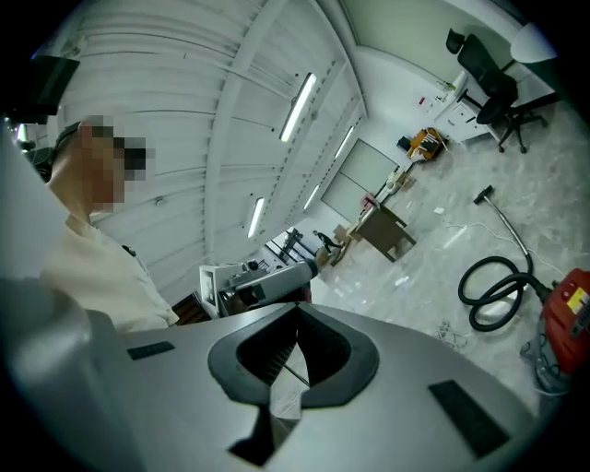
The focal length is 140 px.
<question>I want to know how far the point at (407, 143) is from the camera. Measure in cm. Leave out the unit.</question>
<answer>357.9</answer>
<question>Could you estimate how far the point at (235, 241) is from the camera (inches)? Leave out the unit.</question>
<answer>141.5</answer>
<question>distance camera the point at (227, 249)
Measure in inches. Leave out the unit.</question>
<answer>136.8</answer>
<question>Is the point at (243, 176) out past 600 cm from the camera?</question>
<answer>No.</answer>
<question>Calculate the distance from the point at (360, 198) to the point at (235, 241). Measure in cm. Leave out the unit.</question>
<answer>492.8</answer>
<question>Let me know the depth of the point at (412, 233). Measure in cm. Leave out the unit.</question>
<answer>183.3</answer>
